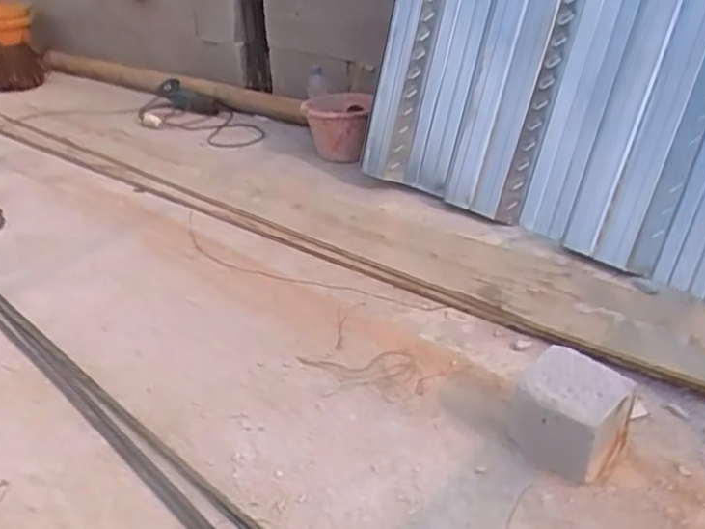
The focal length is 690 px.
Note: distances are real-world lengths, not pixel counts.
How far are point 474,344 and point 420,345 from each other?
0.331 ft

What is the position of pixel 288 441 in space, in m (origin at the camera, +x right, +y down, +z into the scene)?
(-0.101, 0.282, 1.101)

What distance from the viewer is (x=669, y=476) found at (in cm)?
94.8

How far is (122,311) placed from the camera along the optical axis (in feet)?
4.992

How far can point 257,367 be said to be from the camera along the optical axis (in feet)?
4.305

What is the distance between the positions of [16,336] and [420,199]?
1088 mm

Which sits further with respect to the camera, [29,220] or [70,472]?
[29,220]

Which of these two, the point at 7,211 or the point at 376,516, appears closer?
the point at 376,516

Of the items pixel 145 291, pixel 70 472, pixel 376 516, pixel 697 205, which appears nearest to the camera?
pixel 376 516

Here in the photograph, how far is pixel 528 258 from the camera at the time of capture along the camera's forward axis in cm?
157.4

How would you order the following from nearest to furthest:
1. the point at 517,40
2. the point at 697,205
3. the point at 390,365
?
the point at 390,365, the point at 697,205, the point at 517,40

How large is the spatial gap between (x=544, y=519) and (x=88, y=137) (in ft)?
7.814

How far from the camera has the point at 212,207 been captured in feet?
6.496

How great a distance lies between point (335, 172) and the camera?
2.236 meters

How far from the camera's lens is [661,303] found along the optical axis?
1.369 m

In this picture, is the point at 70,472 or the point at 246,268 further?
the point at 246,268

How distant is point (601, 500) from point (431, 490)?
0.230 meters

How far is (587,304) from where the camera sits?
141.3 centimetres

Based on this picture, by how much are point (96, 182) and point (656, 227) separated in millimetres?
1793

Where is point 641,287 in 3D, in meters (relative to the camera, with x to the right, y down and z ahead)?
(0.617, 0.048, 1.437)

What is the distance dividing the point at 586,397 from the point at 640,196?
0.784 metres

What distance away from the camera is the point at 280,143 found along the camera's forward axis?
244.4 cm

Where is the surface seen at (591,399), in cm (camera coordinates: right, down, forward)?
(32.7, 18.4, 92.3)
